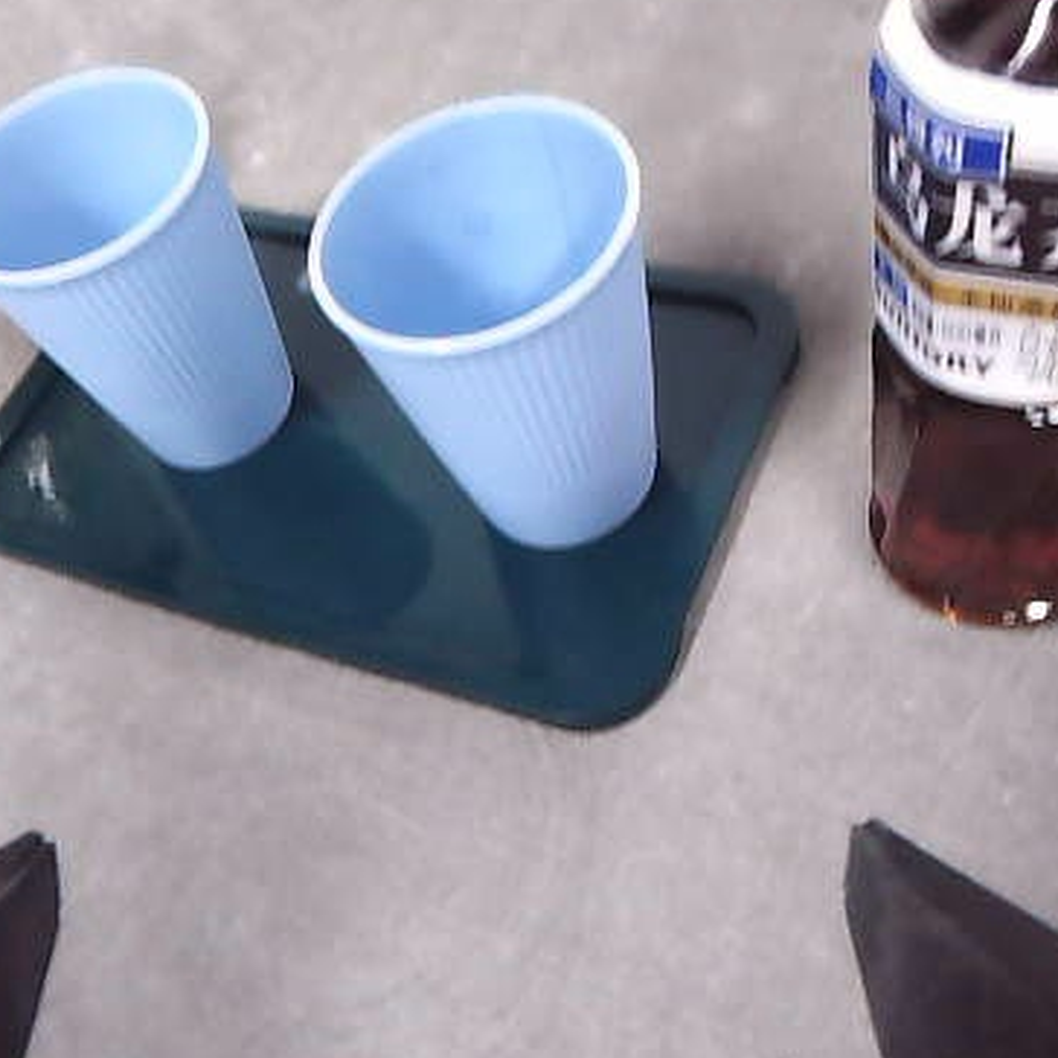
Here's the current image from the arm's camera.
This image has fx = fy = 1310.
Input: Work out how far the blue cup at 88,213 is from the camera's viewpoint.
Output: Estimated at 16.3 inches.
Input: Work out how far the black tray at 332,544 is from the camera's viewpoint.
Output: Estimated at 16.2 inches.
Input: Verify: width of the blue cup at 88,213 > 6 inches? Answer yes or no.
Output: No
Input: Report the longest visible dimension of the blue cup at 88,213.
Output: 4.7 inches.
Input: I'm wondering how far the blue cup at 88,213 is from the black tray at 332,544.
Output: Roughly 5.1 inches in a straight line.
